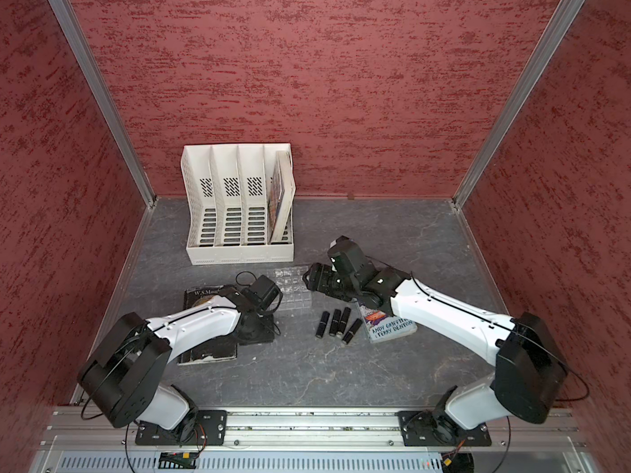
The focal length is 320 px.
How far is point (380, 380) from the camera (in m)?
0.831
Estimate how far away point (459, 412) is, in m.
0.619
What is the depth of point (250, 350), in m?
0.873
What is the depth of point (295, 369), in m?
0.843
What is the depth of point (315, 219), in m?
1.178
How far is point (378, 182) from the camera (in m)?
1.216
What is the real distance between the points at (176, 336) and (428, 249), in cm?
88.8
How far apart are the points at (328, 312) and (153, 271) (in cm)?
56.5
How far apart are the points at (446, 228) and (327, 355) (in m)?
0.642
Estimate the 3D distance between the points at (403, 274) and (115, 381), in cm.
49.3
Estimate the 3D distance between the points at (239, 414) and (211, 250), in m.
0.448
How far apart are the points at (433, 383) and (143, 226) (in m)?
1.072
